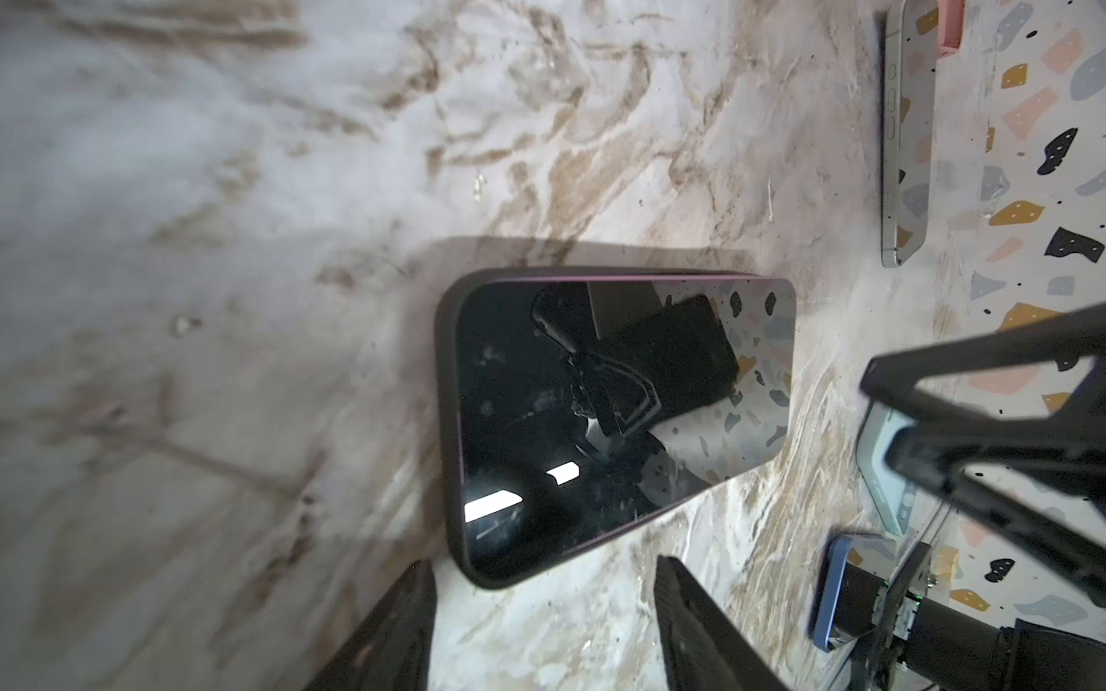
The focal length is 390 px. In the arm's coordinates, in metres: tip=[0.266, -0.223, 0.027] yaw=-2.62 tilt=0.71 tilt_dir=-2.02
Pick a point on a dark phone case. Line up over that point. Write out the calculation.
Dark phone case: pixel (448, 418)
Spot straight below the gripper: (526, 574)
Offset right in the picture ≈ -0.019 m
Offset up in the picture ≈ 0.040 m
Picture right, in the arm's axes = (cos(yaw), sin(yaw)) = (cos(-2.62), sin(-2.62)) = (-0.867, -0.498)
Picture up, in the arm's axes = (-sin(yaw), cos(yaw)) = (0.498, -0.867)
Move = offset right × picture right + offset up × picture up = -0.019 × (-0.867, -0.498) + 0.040 × (0.498, -0.867) = (0.036, -0.025) m
New position = tip + move = (0.266, -0.223) + (0.036, -0.025) = (0.302, -0.248) m
Length of the move = √(0.036² + (-0.025)²) = 0.044 m
Lined up to begin with (within 0.02 m)? 0.044 ≥ 0.02, so no
